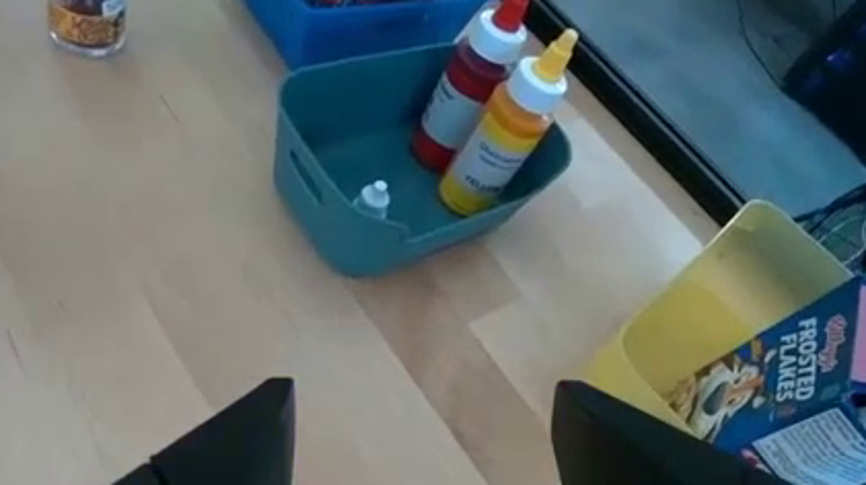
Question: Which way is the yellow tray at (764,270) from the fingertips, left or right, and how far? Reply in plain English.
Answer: Close to 22.7 cm right.

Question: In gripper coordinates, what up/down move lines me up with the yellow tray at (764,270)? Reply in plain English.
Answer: The gripper's vertical error to the yellow tray at (764,270), expressed in its own frame, is 7.1 cm down.

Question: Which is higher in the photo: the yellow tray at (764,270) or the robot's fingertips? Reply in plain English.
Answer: The yellow tray at (764,270) is higher in the photo.

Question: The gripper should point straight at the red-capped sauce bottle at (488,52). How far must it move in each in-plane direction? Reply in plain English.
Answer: 5.0 cm right and 5.3 cm up to line up with the red-capped sauce bottle at (488,52).

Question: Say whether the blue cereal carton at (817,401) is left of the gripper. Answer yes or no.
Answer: no

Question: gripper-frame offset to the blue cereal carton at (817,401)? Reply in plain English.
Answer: The hand-frame displacement from the fingertips to the blue cereal carton at (817,401) is 15.7 cm right, 6.9 cm down and 12.3 cm forward.

